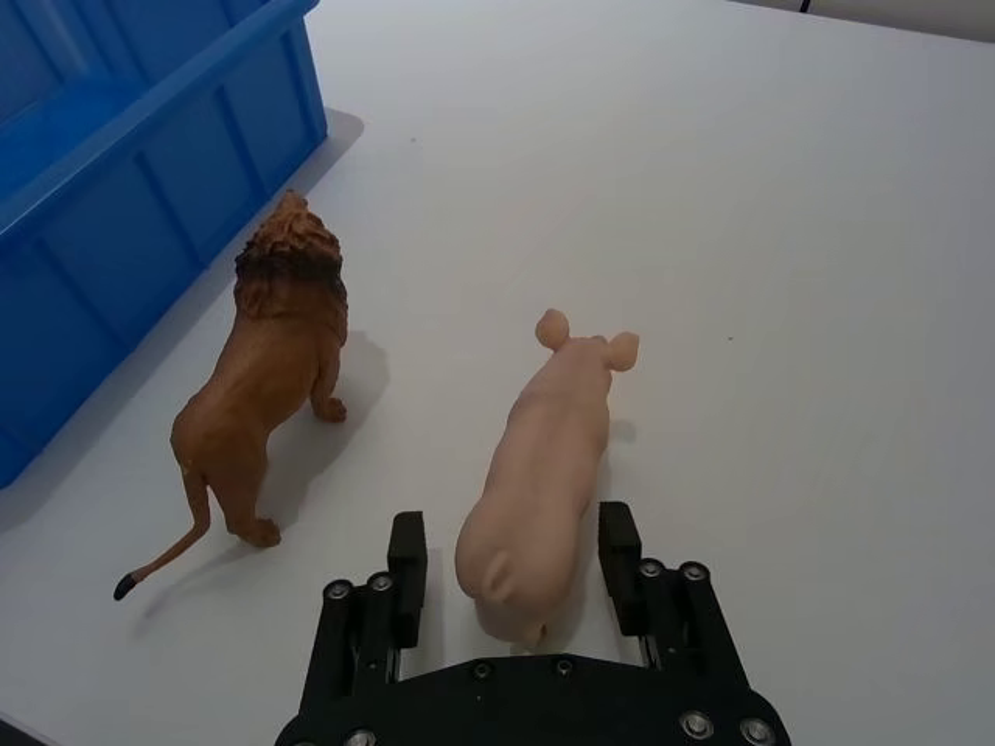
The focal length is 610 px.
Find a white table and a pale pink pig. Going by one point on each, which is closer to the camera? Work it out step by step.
White table: pixel (778, 235), depth ~ 27.1 cm
Pale pink pig: pixel (546, 451), depth ~ 16.7 cm
Comparison: 16.7 < 27.1
Answer: pale pink pig
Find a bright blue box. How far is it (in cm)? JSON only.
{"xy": [140, 173], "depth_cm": 21.0}
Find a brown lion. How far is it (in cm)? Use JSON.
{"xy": [274, 373], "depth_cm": 17.2}
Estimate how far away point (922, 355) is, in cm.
23.1
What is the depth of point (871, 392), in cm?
22.1
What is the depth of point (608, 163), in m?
0.30
